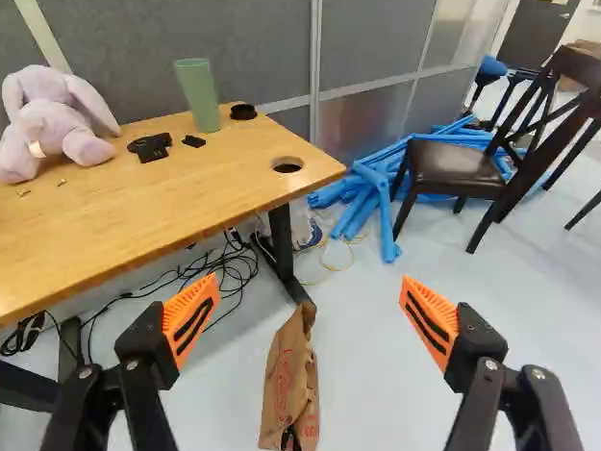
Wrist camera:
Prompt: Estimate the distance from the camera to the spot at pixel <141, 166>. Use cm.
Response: It's about 55.9cm away.

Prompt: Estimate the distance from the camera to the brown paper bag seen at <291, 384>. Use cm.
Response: It's about 59.1cm away.

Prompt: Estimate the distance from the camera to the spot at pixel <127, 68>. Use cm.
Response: It's about 69.5cm away.

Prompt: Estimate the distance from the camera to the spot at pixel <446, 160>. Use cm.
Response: It's about 110.8cm away.

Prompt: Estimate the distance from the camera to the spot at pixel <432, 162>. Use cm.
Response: It's about 108.9cm away.

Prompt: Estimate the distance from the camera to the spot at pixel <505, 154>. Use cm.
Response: It's about 161.8cm away.

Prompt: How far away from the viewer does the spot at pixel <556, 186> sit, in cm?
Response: Close to 171.3cm.

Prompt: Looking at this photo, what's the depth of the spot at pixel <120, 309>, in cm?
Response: Somewhere near 105.7cm.

